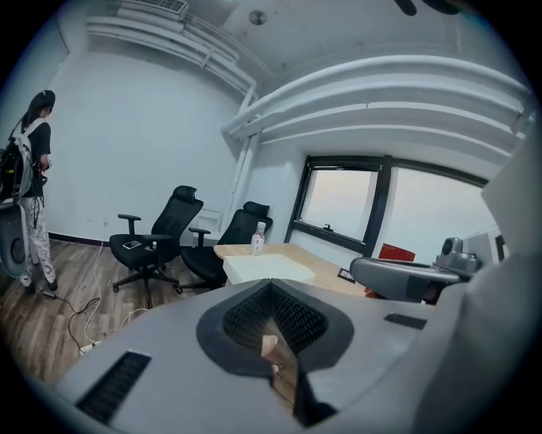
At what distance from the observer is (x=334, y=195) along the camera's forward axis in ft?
4.394

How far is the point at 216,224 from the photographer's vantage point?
2.017 metres

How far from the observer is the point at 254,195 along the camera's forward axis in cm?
179.9

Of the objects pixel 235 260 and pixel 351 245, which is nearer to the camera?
pixel 235 260

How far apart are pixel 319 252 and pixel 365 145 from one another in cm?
119.7

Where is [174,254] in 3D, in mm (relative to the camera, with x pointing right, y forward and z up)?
(-919, 1021, -364)

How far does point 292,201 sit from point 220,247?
106.3 cm

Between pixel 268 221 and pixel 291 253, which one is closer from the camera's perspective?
pixel 291 253

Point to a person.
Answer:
(33,186)

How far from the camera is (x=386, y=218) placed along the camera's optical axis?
0.945 m

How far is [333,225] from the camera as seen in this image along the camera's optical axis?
131.7 cm

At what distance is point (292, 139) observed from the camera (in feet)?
4.712

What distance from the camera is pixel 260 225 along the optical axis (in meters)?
0.660

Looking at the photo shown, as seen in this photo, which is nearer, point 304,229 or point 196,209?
point 196,209

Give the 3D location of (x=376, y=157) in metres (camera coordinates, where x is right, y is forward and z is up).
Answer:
(1.054, 0.997, 0.592)

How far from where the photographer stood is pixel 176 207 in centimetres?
122.2

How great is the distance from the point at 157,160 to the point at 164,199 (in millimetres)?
539

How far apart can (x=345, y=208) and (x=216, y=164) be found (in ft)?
6.250
